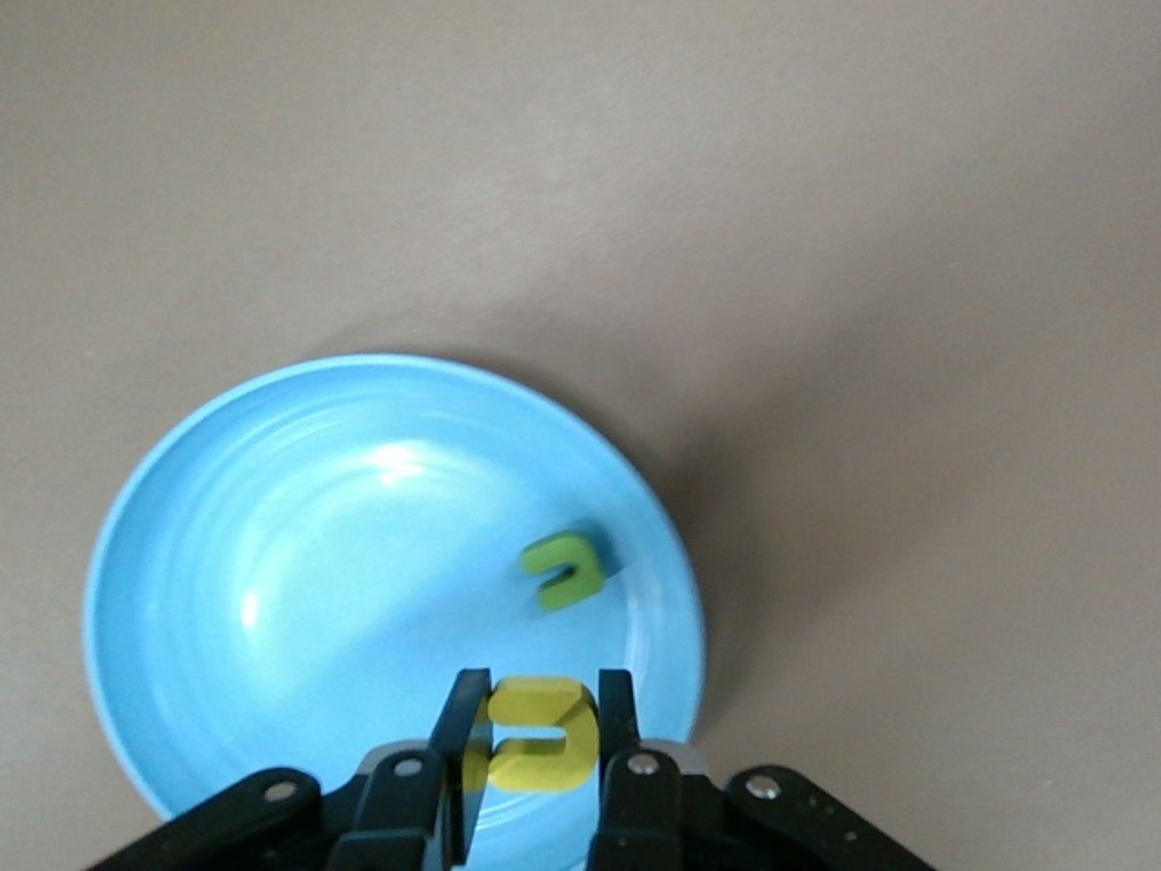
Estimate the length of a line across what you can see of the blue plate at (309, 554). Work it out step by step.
True size ~ 18.5 cm
Opposite edges: (86, 611), (669, 524)
Size in the image = sqrt((669 - 86)**2 + (611 - 524)**2) = 589 px
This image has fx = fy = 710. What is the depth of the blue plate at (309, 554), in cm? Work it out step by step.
Depth = focal length * true size / size in the image = 710 * 18.5 / 589 = 22.3 cm
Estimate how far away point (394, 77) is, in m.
0.213
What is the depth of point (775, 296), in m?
0.227
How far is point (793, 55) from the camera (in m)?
0.213
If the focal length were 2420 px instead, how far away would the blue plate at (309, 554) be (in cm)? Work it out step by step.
Depth = focal length * true size / size in the image = 2420 * 18.5 / 589 = 76.0 cm
